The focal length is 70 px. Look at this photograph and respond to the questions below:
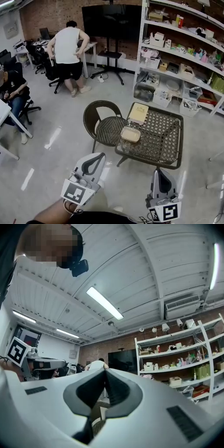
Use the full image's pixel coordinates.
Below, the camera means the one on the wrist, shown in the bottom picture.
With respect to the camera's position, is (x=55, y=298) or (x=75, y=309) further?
(x=75, y=309)

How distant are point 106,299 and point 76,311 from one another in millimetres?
1289

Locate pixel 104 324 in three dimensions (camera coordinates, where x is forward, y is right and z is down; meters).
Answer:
(2.466, -0.269, -0.440)

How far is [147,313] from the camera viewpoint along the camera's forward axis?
219.8 cm

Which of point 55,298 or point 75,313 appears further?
point 75,313

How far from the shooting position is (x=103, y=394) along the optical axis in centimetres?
184.5

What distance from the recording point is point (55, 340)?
3.616 metres

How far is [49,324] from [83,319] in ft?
5.744

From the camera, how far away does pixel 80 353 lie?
4.615m

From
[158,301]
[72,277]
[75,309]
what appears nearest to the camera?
[72,277]

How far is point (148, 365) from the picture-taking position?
1.524 meters

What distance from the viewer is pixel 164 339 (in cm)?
165.2

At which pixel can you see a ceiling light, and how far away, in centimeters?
(105, 302), 139.5 centimeters

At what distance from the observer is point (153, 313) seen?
2.181 m

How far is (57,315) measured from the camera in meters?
2.048

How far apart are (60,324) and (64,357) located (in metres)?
2.537

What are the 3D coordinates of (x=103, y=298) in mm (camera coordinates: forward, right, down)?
(1274, -177, -800)

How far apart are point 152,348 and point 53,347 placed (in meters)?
5.423
